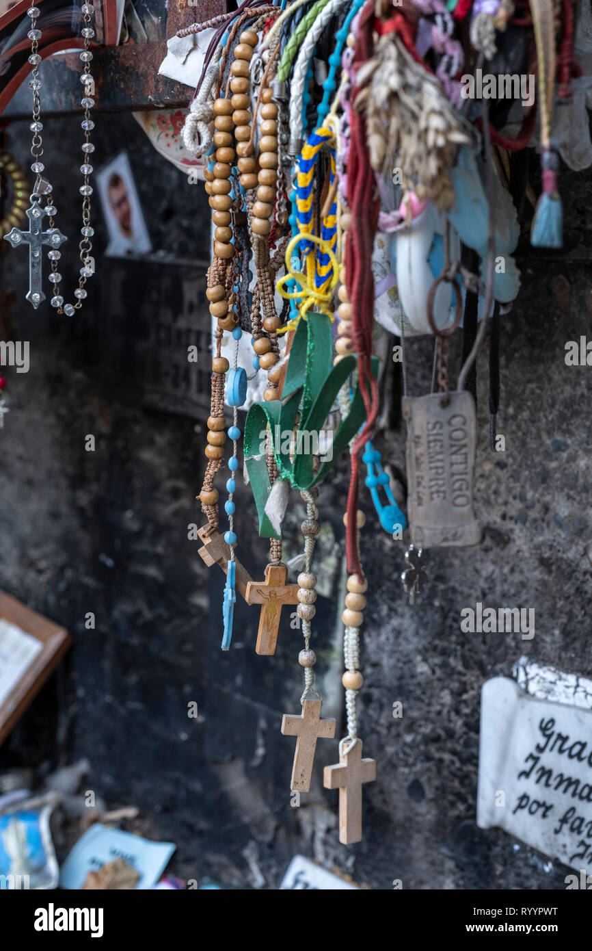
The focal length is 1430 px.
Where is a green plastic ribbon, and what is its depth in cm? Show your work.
Pixel: (313, 409)
Edges: (260, 534), (330, 319)
Apparent size = √((330 - 260)² + (534 - 319)²) = 226 px
Physical size ≈ 9.7 cm
Distance = focal length · physical size / apparent size = 1430 · 9.7 / 226 = 61.4 cm
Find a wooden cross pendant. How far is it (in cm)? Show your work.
Pixel: (350, 789)
Edges: (348, 845), (357, 740)
Apparent size = √((357 - 348)² + (845 - 740)²) = 105 px
Physical size ≈ 4.7 cm
Distance = focal length · physical size / apparent size = 1430 · 4.7 / 105 = 64.0 cm
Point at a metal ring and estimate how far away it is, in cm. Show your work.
Pixel: (457, 306)
Edges: (444, 336), (446, 274)
Apparent size = √((446 - 444)² + (336 - 274)²) = 62 px
Physical size ≈ 2.5 cm
Distance = focal length · physical size / apparent size = 1430 · 2.5 / 62 = 57.7 cm
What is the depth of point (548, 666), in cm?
75.6
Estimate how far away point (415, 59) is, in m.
0.530
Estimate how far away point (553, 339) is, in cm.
71.9
